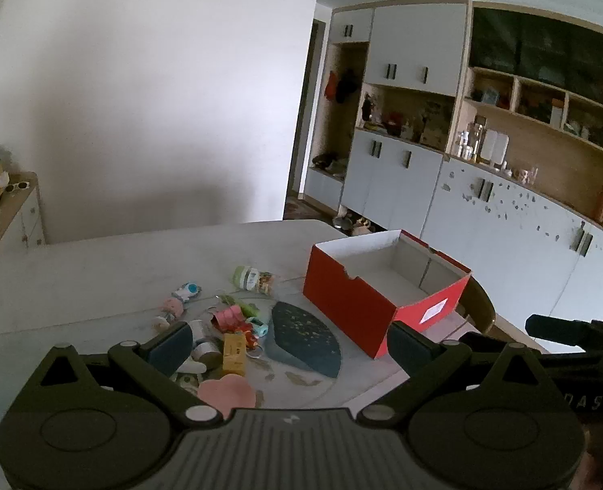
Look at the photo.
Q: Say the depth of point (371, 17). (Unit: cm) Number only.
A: 210
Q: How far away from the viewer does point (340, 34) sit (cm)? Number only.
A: 241
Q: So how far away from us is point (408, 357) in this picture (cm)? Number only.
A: 11
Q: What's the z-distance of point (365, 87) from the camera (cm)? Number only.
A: 249
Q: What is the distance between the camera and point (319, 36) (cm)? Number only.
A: 258
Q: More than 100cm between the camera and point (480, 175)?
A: yes
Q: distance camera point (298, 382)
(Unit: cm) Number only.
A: 38
